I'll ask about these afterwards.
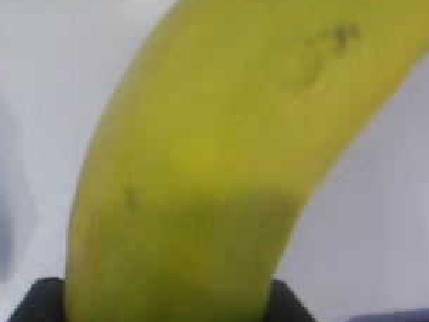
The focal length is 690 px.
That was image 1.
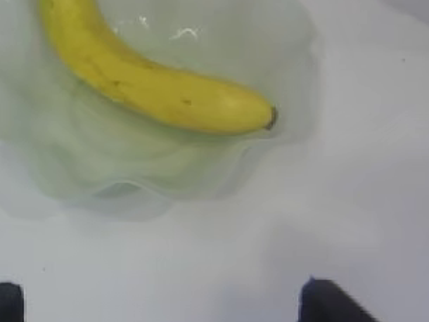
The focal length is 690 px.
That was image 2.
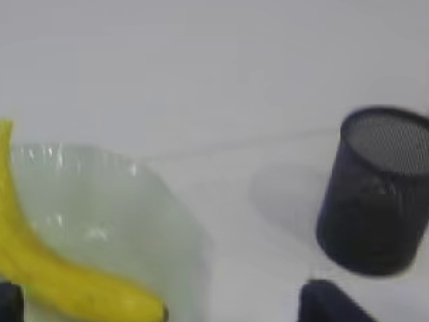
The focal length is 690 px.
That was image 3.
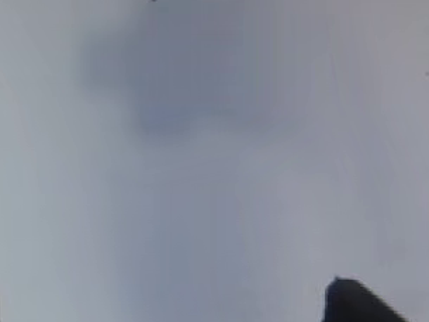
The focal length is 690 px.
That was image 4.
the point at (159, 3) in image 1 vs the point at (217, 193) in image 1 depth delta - 12.1 centimeters
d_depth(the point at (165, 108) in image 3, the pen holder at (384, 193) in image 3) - 18.7 centimeters
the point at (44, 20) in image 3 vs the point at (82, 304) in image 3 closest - The point at (82, 304) in image 3
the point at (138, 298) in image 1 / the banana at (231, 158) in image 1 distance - 2.3 centimeters
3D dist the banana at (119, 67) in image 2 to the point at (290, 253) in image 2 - 15.0 centimeters
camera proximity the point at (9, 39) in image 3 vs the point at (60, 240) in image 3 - The point at (60, 240) in image 3
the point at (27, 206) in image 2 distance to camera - 41.2 centimeters
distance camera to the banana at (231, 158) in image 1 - 9.3 centimeters
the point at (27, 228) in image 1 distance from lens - 21.5 centimeters
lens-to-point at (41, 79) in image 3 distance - 71.1 centimeters
